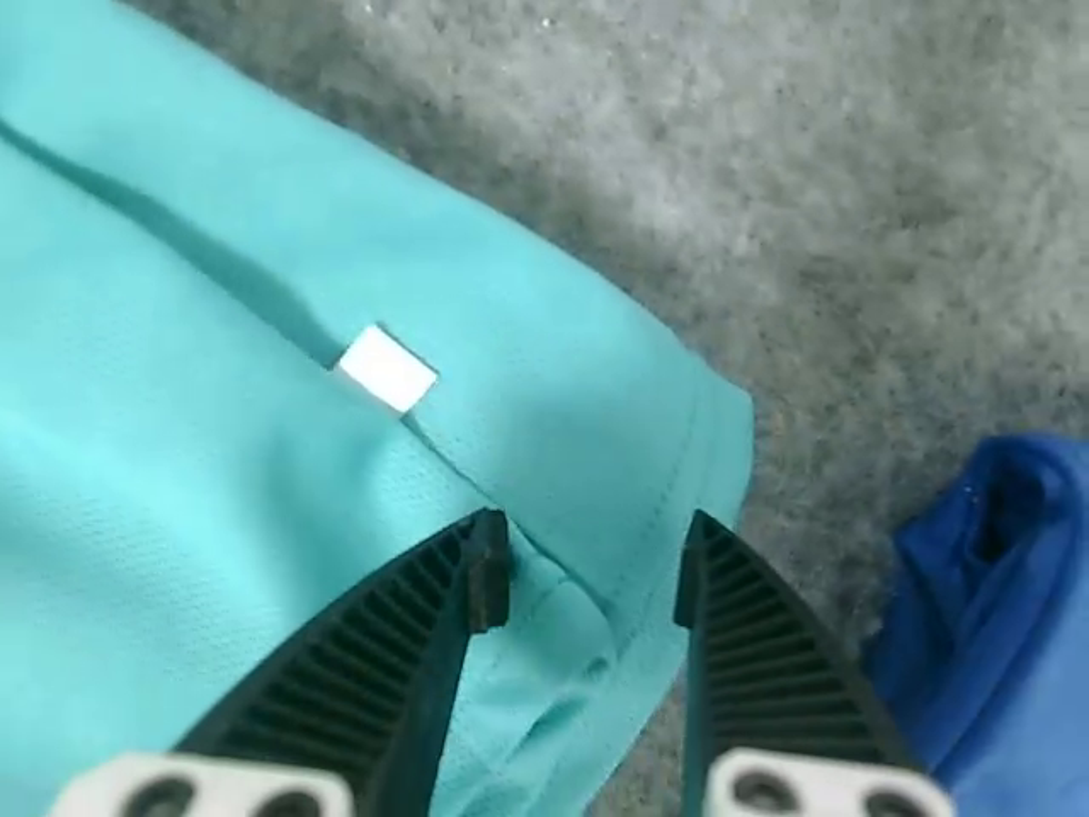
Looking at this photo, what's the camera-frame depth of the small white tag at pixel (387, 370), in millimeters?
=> 124 mm.
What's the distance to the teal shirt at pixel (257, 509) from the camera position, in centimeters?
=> 12.0 cm.
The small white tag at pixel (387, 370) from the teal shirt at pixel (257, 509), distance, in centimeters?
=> 2.9 cm.
